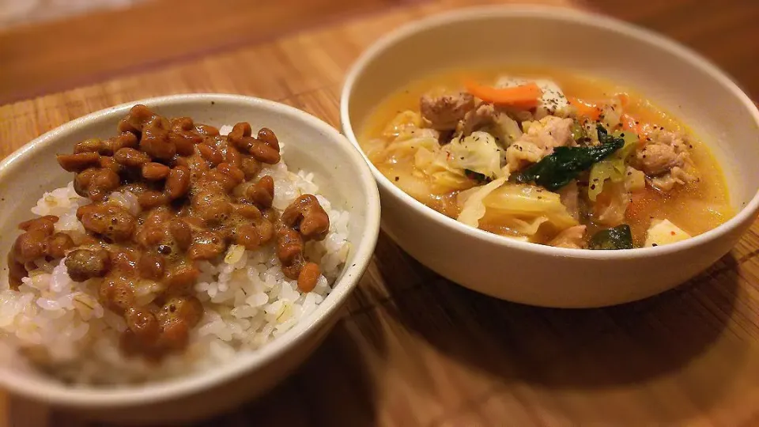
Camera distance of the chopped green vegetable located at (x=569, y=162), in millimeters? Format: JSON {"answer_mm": 301}
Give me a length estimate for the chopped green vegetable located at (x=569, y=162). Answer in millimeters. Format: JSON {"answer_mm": 41}
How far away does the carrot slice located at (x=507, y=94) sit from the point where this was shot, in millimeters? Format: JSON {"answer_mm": 337}
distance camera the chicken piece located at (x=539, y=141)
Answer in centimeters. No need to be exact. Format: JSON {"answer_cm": 31}
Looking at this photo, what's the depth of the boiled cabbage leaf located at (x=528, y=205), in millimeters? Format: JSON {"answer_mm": 295}
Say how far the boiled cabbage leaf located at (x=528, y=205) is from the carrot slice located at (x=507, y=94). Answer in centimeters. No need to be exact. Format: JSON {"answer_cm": 6}
